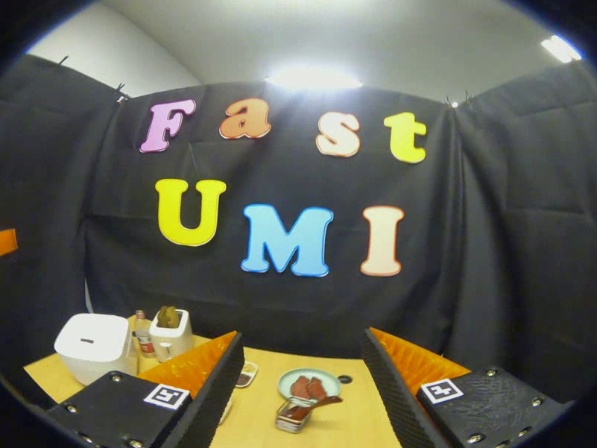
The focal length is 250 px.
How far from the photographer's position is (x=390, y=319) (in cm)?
86.3

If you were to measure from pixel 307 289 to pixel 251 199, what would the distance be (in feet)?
1.488

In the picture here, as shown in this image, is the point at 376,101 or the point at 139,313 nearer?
the point at 139,313

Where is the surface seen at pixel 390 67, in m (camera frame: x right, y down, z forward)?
(1.056, -2.078, 2.040)

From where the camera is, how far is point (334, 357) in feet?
2.872

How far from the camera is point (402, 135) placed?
91.0cm

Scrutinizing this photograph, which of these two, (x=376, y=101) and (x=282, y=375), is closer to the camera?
(x=282, y=375)

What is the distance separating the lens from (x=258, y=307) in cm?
90.9

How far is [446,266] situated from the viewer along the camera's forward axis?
0.819m

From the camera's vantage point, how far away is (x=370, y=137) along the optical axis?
3.001 ft

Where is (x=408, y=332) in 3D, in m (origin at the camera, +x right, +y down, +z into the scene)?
(0.465, 0.515, 0.838)

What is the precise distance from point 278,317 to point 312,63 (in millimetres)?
2977

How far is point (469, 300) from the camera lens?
641mm

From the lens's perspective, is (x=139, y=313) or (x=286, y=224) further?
(x=286, y=224)

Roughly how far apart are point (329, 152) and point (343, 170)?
0.099 metres

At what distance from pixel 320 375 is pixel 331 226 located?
0.613 meters

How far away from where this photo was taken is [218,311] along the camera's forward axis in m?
0.911

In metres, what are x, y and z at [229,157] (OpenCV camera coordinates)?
(-0.282, -0.309, 0.919)

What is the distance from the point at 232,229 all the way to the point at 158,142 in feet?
1.998

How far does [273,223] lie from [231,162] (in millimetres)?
331

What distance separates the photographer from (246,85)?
3.059ft
